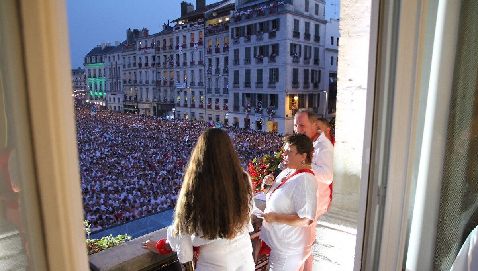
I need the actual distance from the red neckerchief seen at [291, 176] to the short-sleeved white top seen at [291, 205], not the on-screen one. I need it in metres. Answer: 0.20 m
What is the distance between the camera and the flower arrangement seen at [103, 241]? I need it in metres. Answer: 3.28 m
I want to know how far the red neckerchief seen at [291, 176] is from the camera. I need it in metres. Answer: 2.89 m
